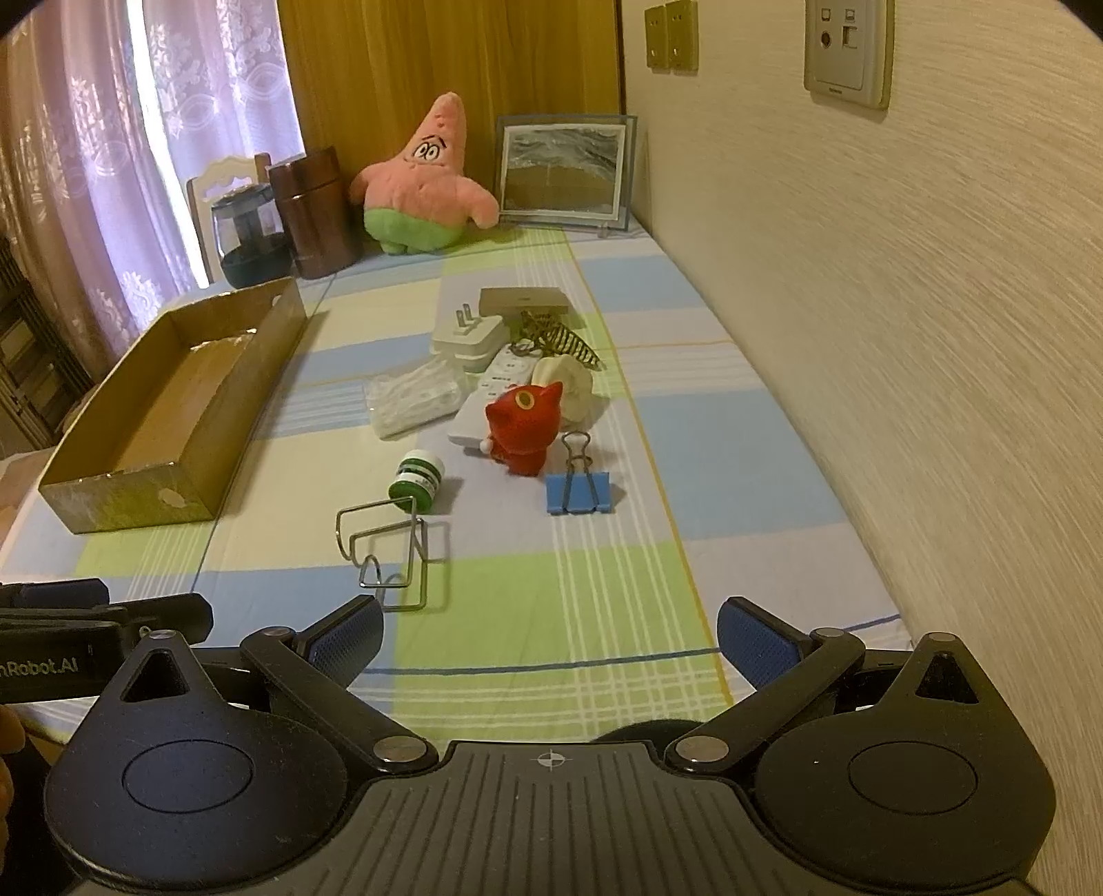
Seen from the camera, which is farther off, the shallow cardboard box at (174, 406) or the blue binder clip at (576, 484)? The shallow cardboard box
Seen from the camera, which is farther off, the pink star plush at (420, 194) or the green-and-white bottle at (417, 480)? The pink star plush
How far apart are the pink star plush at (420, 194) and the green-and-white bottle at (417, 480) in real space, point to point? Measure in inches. 18.9 in
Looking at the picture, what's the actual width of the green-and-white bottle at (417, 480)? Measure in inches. 1.2 in
